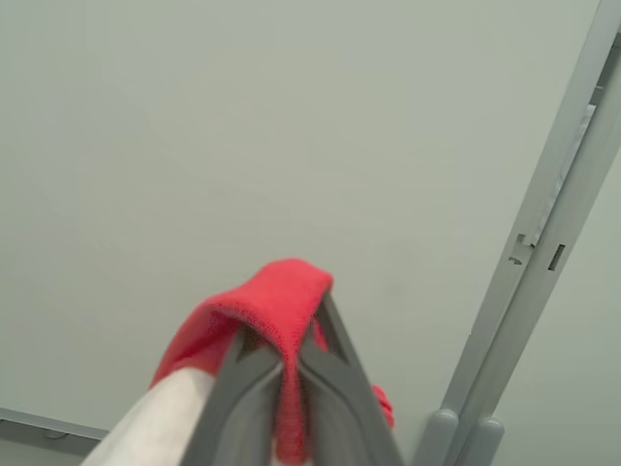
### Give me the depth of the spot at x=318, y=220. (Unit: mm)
620 mm or so.

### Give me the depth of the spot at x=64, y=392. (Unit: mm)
691 mm or so.

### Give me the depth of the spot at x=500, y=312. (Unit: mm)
667 mm or so.

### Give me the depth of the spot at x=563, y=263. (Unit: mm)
643 mm or so.

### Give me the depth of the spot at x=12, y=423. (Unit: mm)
776 mm or so.

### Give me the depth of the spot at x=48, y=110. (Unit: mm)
567 mm or so.

